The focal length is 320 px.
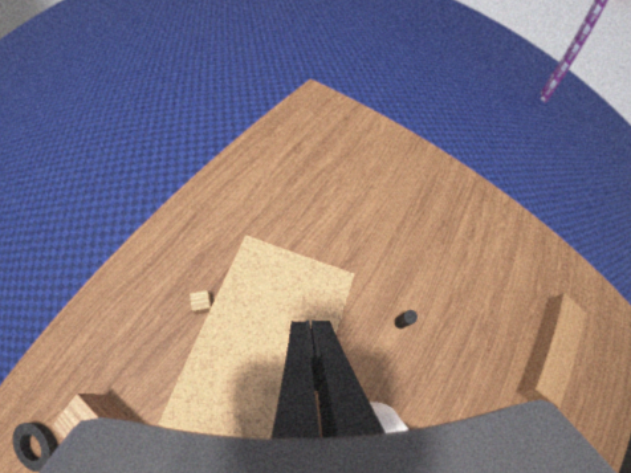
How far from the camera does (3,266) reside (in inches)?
35.90

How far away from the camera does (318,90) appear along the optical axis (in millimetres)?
482

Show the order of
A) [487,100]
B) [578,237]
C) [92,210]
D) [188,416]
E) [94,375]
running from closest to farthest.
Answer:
[188,416], [94,375], [92,210], [578,237], [487,100]

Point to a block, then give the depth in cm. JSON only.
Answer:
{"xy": [200, 301], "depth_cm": 29.0}

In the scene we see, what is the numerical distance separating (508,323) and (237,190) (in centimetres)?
38.3

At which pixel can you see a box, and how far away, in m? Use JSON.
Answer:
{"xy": [252, 339], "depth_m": 0.211}

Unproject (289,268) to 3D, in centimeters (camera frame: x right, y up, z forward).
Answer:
(-2.0, -2.4, 23.9)

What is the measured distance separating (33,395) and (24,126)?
200.3cm

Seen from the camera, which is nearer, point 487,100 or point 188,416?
point 188,416

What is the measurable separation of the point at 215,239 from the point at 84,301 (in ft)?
0.57

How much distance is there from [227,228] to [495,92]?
95.95 inches

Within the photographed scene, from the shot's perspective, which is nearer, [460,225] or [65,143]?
[460,225]

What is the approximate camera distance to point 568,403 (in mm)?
300

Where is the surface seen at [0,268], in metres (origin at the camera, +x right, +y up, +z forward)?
(-1.401, -0.181, 0.906)

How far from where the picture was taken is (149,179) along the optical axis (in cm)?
122.5

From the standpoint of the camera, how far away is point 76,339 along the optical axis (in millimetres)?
261

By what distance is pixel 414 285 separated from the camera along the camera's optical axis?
1.150 ft

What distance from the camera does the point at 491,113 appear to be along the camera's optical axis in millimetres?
1810

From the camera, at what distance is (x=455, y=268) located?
0.37 metres

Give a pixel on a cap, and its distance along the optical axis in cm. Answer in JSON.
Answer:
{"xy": [406, 319], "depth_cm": 30.2}
